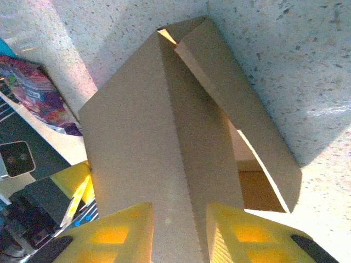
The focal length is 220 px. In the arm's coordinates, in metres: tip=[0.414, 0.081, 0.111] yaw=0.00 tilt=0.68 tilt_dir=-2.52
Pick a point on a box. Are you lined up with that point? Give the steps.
Box: at (132, 126)
Spot straight below the gripper: (242, 117)
Gap right in the image: about -0.066 m
Gap up in the image: about -0.017 m
Image right, in the arm's axes = (cos(yaw), sin(yaw)) = (cos(0.00), sin(0.00)) = (1.000, 0.000)
Image up, in the arm's axes = (-sin(yaw), cos(yaw)) = (0.000, 1.000)
Move = gap right * image right + gap up * image up = -0.066 * (1.000, 0.000) + (-0.017) * (0.000, 1.000) = (-0.066, -0.017) m
New position = tip + move = (0.414, 0.081) + (-0.066, -0.017) = (0.348, 0.064) m
Length of the move = sqrt((-0.066)^2 + (-0.017)^2) = 0.068 m
Lined up (within 0.02 m)? 0.068 >= 0.02, so no
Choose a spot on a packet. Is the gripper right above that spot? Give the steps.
Packet: at (33, 93)
Spot straight below the gripper: (242, 117)
Gap right in the image: about -0.321 m
Gap up in the image: about -0.109 m, after correcting for the viewing angle (in raw pixels, the point is above the landing spot)
Image right, in the arm's axes = (cos(yaw), sin(yaw)) = (cos(0.00), sin(0.00)) = (1.000, 0.000)
Image up, in the arm's axes = (-sin(yaw), cos(yaw)) = (0.000, 1.000)
Move = gap right * image right + gap up * image up = -0.321 * (1.000, 0.000) + (-0.109) * (0.000, 1.000) = (-0.321, -0.109) m
New position = tip + move = (0.414, 0.081) + (-0.321, -0.109) = (0.093, -0.028) m
Length of the move = sqrt((-0.321)^2 + (-0.109)^2) = 0.339 m
Lined up (within 0.02 m)? 0.339 >= 0.02, so no
